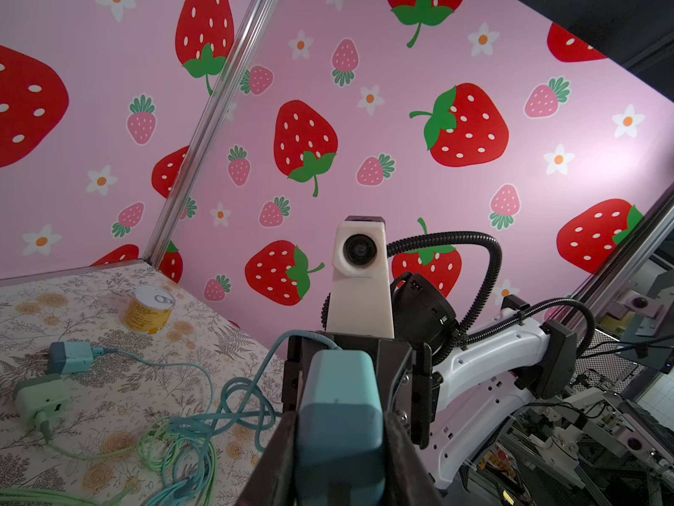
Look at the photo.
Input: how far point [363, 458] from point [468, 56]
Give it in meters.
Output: 0.785 meters
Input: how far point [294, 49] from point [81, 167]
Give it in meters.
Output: 0.517 meters
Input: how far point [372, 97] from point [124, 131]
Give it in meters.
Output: 0.536 meters
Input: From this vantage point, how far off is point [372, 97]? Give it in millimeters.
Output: 692 millimeters
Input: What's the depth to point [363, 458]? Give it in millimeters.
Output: 78 millimeters
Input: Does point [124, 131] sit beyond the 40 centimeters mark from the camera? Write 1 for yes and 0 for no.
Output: 1
